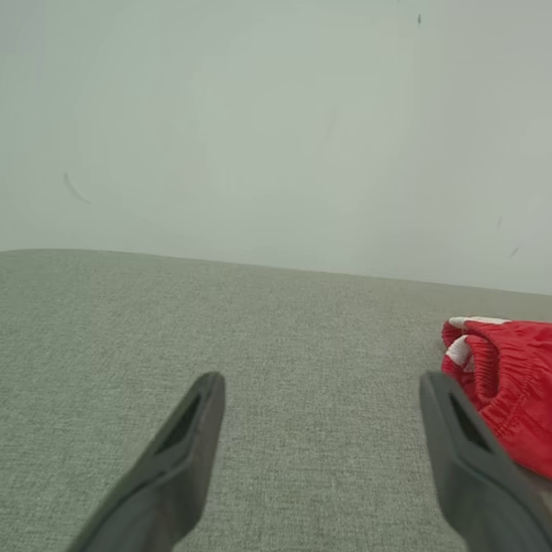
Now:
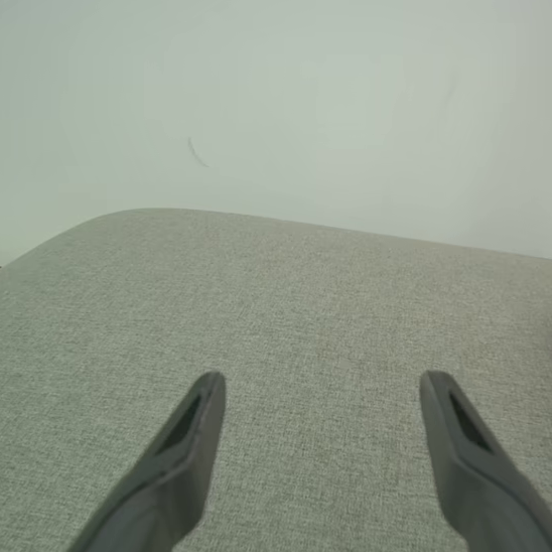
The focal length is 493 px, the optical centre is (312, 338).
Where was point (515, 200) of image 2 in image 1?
[400, 228]
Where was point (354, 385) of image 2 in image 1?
[220, 435]
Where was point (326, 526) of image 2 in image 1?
out of view
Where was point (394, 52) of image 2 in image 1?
[272, 87]
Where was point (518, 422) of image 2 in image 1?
[388, 459]
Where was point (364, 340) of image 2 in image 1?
[235, 385]
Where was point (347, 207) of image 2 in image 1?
[237, 239]
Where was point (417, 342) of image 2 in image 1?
[291, 382]
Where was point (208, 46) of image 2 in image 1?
[79, 80]
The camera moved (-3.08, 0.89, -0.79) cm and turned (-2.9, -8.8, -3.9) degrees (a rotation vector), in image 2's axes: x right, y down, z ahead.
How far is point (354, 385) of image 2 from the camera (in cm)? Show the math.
Same point in image 1: (220, 435)
Lens distortion: small
With the camera's turn undone = (220, 435) rotated by (2.9, 8.8, 3.9) degrees = (292, 404)
Disparity in x = 292 - 354 = -62 px
Pixels from centre = 292 - 312 = -20 px
Depth = (focal length * move right - pixels from centre * move ahead) / disparity = (493 * (-3.08) - (-20) * (-0.79)) / (-62) = (-1518.44 - 15.8) / (-62) = -1534.24 / (-62) = 24.7 cm
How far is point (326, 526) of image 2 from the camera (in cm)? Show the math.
Same point in image 1: out of view, so can't triangulate
Estimated depth ≈ 19.0 cm
